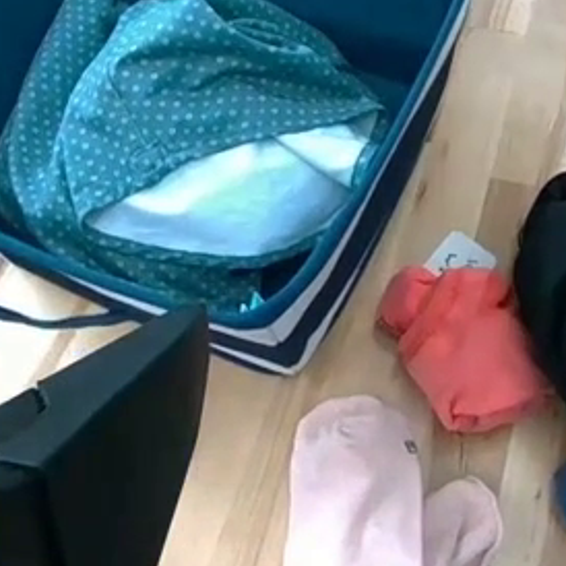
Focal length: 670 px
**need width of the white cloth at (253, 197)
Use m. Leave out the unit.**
0.060

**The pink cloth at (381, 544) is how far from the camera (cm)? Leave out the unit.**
31.6

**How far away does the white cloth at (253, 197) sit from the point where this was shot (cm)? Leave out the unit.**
37.6

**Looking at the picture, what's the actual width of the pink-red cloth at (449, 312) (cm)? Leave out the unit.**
6.5

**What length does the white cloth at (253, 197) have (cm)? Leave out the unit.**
13.5

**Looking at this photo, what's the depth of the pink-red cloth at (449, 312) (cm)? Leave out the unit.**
36.1

